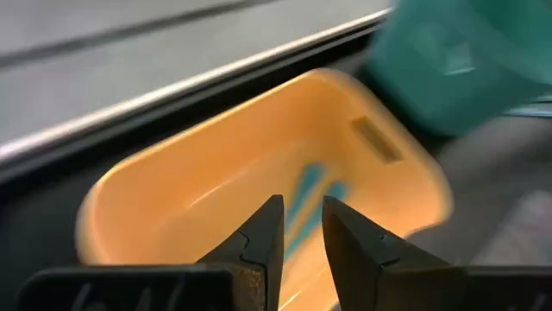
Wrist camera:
How far are you from the orange bin located at (167, 204)? Measure from the fingertips.
A. 13.9 cm
B. 26.3 cm
C. 7.4 cm
A.
